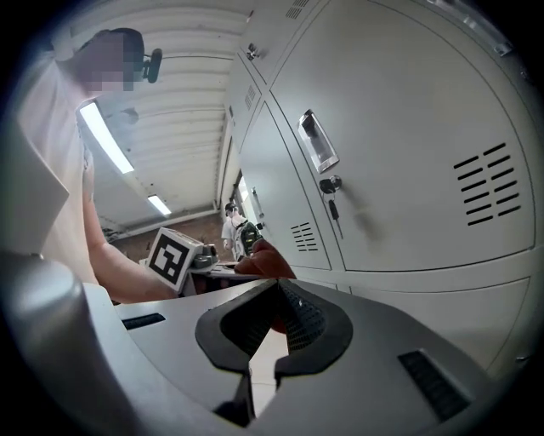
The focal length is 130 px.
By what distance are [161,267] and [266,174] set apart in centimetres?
30.6

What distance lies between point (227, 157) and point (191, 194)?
1.649 m

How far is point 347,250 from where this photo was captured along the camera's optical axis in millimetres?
185

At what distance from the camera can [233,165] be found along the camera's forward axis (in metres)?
2.425

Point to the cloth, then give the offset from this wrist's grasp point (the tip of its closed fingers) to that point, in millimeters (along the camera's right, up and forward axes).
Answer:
(262, 261), offset (-11, -8, 63)

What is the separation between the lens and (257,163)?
37.3 centimetres

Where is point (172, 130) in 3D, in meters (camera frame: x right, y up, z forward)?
(-1.478, 1.226, 1.348)

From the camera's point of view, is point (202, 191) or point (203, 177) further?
point (202, 191)

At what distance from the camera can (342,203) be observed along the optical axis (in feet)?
0.576

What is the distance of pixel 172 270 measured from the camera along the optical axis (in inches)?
5.01

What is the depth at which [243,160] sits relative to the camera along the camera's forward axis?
463mm

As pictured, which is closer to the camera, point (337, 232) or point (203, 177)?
point (337, 232)

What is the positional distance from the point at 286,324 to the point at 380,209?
160 millimetres

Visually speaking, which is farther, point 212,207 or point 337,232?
point 212,207

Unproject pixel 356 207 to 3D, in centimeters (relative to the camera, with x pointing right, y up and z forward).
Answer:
(11.1, 1.2, 15.9)

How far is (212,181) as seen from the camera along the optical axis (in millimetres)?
2989

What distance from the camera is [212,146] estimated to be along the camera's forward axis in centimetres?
200.5

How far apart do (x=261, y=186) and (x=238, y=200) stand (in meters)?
2.948
